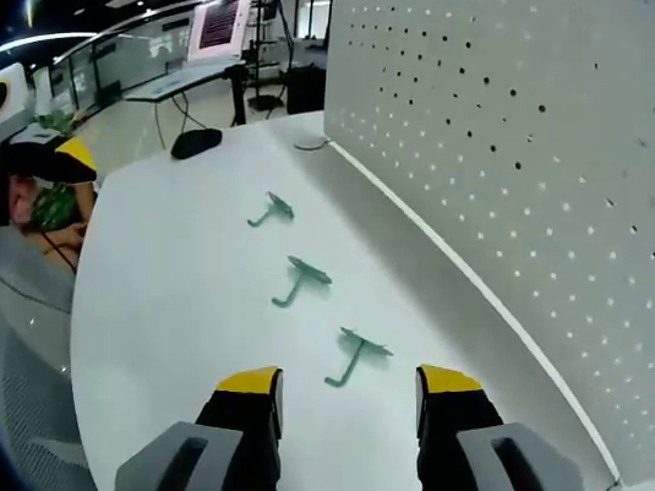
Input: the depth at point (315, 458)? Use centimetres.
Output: 13.0 centimetres, roughly.
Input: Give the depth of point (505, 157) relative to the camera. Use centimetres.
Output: I'd estimate 15.9 centimetres.
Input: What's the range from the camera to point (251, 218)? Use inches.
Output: Somewhere near 11.2 inches.
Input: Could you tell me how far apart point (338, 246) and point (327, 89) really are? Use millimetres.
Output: Around 266 millimetres, point to point.
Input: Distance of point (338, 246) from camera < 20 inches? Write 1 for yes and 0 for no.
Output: 1
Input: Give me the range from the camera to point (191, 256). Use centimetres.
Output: 24.4 centimetres.
